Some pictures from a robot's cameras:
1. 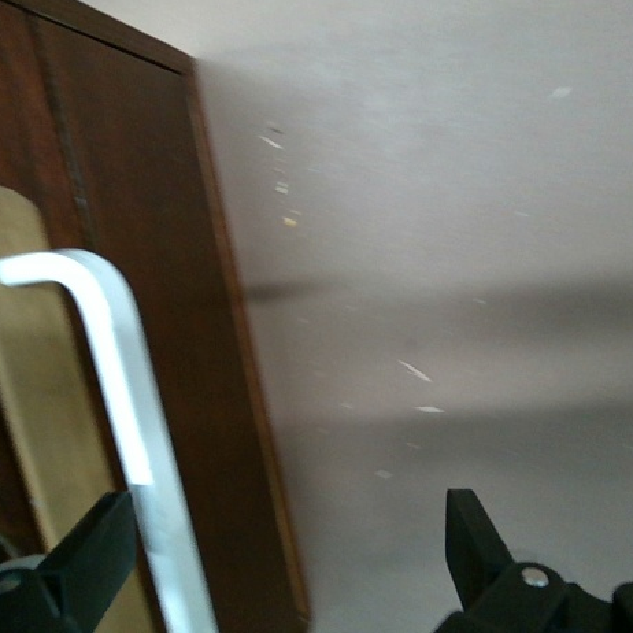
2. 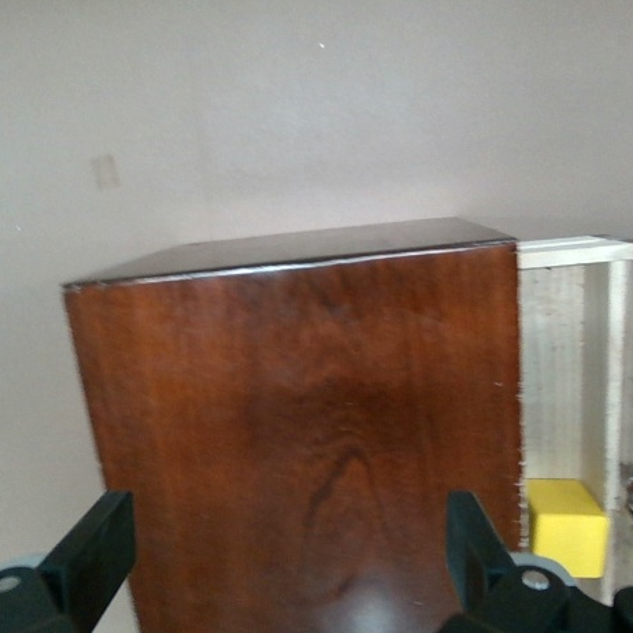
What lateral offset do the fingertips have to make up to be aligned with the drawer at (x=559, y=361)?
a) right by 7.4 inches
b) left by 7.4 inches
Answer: a
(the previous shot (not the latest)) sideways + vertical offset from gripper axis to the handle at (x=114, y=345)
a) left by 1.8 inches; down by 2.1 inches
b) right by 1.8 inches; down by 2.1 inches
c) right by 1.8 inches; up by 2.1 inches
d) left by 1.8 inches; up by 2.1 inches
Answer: d
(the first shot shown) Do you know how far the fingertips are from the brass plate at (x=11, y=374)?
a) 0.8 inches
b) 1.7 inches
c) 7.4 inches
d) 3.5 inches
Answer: d
